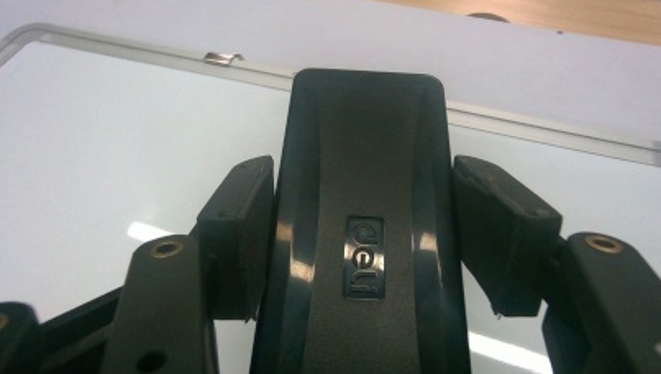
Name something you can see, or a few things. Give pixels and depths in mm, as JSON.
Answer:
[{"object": "small metal clip", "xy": [222, 58], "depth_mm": 241}, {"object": "board eraser", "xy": [363, 228], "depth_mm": 82}]

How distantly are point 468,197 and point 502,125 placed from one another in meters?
0.148

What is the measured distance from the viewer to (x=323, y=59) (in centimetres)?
25.6

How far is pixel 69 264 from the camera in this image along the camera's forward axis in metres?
0.175

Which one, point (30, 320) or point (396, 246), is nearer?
point (30, 320)

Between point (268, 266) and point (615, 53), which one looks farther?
point (615, 53)

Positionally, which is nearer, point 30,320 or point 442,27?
point 30,320

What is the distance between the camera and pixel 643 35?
0.896ft

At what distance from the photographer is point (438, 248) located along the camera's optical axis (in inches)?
3.15

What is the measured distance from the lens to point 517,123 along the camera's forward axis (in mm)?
209

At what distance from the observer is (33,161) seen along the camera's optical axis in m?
0.208

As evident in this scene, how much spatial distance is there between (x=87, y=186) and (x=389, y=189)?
18.5 centimetres

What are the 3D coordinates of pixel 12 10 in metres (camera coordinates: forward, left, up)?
(0.304, 0.267, 0.148)

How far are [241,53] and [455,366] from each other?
0.252m

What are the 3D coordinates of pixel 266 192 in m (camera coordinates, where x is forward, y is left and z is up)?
(0.086, 0.015, -0.001)

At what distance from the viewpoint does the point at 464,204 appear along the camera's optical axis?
85mm

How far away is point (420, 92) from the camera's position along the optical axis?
0.100 m

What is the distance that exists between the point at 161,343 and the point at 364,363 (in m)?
0.039
